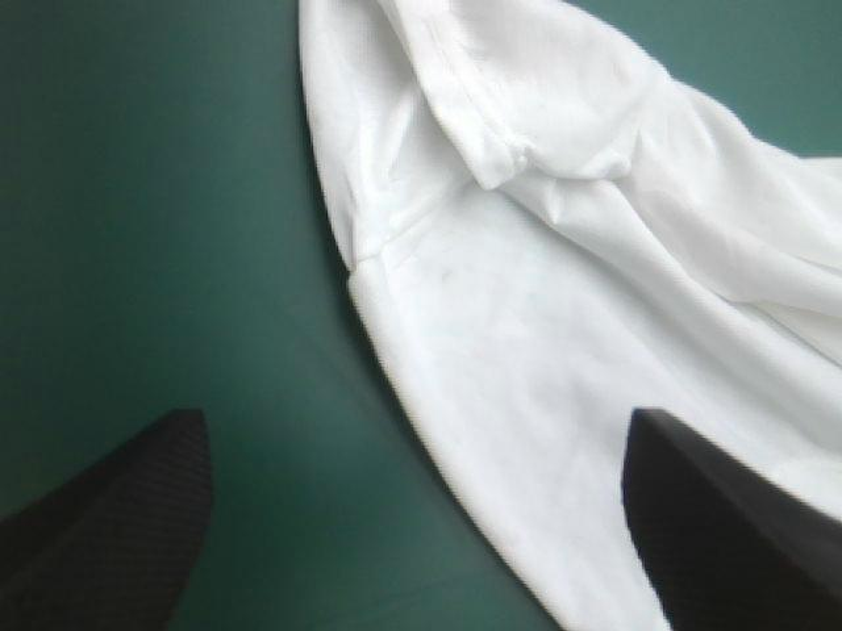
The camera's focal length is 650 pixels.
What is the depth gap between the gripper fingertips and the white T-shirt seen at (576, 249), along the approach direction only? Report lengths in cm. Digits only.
16.3
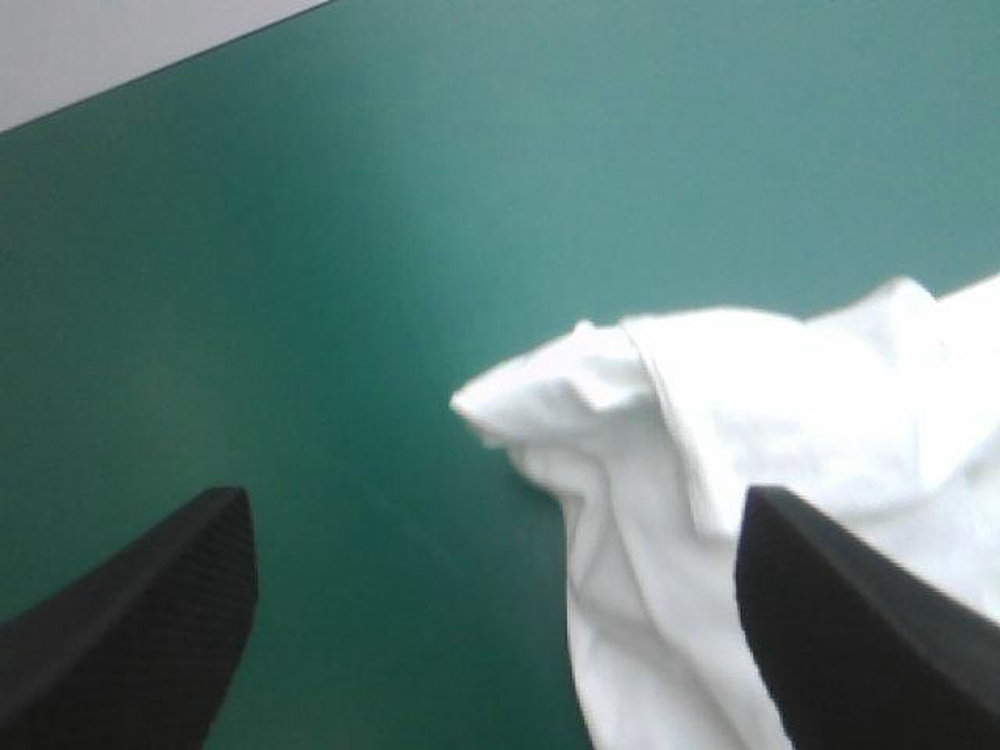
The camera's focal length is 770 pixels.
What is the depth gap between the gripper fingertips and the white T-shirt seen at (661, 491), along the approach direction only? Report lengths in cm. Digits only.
14.5
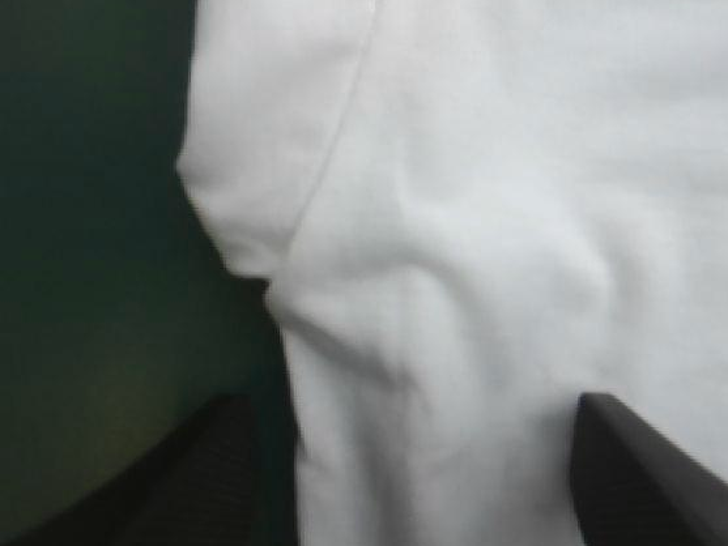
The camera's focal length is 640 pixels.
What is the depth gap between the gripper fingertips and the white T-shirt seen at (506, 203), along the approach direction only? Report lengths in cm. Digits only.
1.9
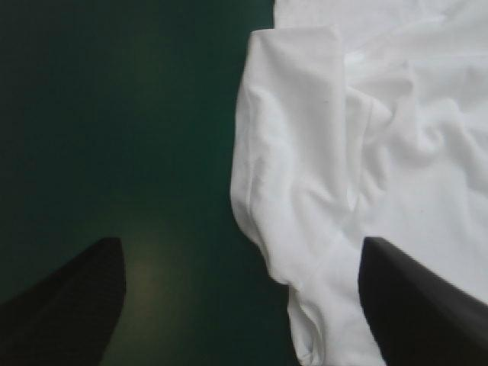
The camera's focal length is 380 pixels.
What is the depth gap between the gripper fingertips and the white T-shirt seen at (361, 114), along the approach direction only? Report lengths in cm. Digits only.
18.4
